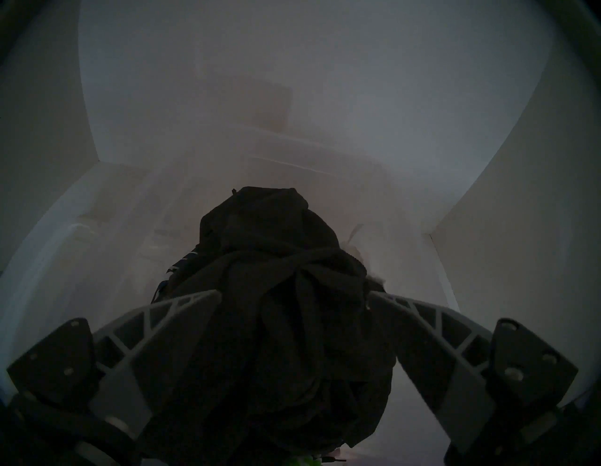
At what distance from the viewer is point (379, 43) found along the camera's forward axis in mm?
342

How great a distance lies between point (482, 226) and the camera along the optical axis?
47.5 cm

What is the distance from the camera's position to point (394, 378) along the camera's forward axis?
0.354m

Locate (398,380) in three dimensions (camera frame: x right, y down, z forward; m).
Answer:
(0.172, 0.256, 0.352)

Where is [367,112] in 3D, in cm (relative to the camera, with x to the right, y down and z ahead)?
(13.9, -23.2, 43.2)

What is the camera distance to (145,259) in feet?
1.246

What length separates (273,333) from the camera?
0.157 meters

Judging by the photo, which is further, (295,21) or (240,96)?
(240,96)

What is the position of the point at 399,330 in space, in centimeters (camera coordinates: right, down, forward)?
(4.1, 4.0, 8.7)

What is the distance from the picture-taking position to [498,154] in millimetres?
446

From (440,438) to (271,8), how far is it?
0.759m

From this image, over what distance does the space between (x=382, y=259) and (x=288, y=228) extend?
38.7cm

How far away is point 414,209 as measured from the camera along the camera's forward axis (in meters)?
0.596

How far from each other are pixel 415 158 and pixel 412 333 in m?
0.511

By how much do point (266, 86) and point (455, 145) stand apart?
0.418 m

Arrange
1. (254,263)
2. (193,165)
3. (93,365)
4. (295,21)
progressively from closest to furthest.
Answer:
1. (93,365)
2. (254,263)
3. (295,21)
4. (193,165)

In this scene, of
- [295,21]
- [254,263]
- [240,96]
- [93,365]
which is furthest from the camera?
[240,96]

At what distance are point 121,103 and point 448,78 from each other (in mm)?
670

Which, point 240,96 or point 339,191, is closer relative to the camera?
point 240,96

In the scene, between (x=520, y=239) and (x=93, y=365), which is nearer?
(x=93, y=365)

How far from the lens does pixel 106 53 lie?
1.145 ft

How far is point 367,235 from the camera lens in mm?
579

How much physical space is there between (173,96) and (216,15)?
0.591 ft
